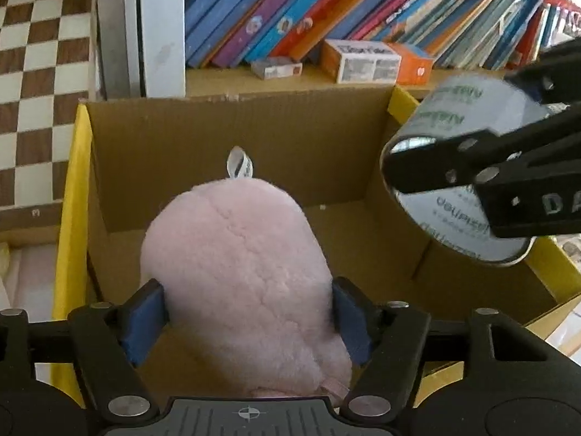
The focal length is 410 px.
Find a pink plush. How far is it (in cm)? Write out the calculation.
Location: (236, 257)
Endpoints: (184, 336), (327, 265)
Size in the image = √((327 - 184)² + (336 - 265)²) = 160 px
True size ≈ 5.7 cm
Distance from the camera = focal length · true size / size in the image = 410 · 5.7 / 160 = 14.6 cm
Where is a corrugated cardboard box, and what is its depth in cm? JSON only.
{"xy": [315, 143], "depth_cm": 31.2}
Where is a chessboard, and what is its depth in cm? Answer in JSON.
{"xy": [22, 64], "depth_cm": 30.9}
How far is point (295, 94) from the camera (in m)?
0.282
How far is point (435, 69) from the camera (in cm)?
57.1
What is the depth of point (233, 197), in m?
0.147
